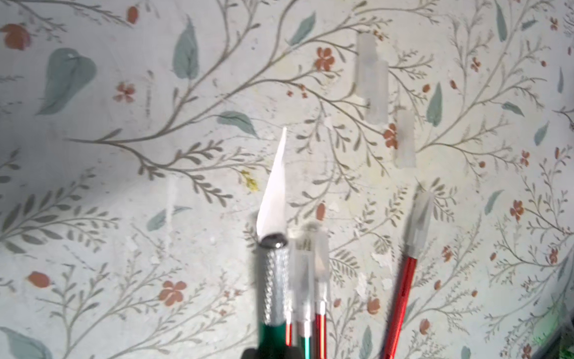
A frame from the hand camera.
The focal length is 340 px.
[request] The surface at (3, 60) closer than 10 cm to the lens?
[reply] no
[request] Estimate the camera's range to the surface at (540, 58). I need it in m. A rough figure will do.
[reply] 0.34 m
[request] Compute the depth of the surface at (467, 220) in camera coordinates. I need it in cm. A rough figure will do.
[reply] 29 cm
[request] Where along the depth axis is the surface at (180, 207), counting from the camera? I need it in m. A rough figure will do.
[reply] 0.18 m
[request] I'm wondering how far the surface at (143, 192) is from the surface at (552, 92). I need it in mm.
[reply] 390 mm
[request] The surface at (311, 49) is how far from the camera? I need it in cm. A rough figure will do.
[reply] 22 cm
